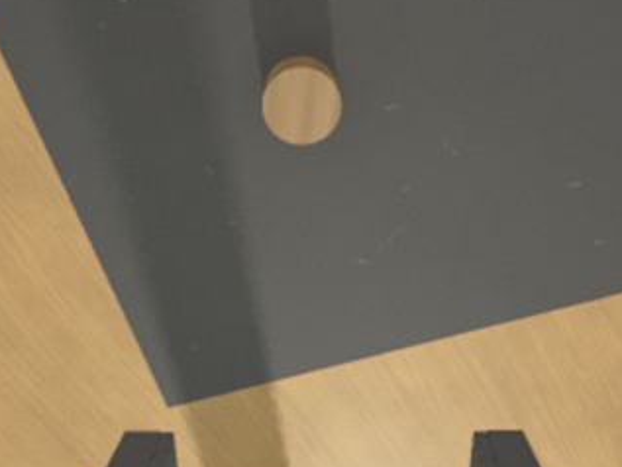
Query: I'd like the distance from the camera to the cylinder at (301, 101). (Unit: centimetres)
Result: 31.4 cm
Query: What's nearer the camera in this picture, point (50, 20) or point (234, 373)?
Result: point (50, 20)
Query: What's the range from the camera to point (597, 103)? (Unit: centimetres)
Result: 34.2 cm
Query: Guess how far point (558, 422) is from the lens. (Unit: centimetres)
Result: 42.8 cm
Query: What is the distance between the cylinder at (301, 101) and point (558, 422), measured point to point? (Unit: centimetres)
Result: 26.1 cm
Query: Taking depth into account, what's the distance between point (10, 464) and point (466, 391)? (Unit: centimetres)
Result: 27.7 cm
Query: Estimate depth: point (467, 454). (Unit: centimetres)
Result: 43.7 cm
